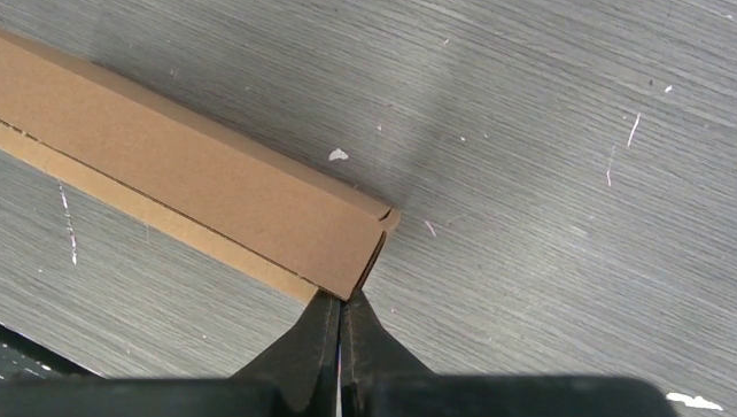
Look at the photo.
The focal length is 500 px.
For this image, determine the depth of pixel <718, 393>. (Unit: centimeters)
About 26.7 centimeters.
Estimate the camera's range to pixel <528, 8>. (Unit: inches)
About 10.3 inches.
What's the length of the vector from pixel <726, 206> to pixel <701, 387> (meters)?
About 0.098 meters.
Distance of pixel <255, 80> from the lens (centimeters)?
About 27.9 centimeters.
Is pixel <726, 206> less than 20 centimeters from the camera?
No.
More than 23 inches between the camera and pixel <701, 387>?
No.
